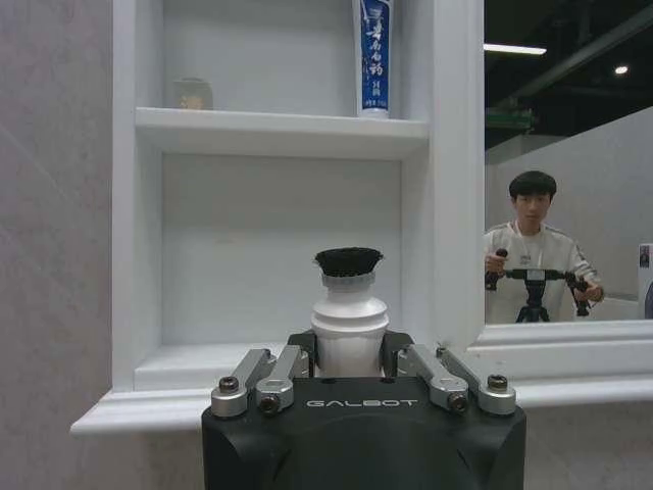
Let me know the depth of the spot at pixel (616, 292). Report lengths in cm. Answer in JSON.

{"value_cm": 45.5}

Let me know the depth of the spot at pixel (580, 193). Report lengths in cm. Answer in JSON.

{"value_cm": 44.1}

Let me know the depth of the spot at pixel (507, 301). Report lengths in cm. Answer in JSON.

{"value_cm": 41.2}

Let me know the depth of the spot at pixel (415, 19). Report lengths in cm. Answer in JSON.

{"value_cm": 38.6}

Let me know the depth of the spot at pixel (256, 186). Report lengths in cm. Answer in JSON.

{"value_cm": 44.0}

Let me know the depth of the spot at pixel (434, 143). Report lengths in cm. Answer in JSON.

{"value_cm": 35.3}

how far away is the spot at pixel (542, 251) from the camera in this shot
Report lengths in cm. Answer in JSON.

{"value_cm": 42.0}

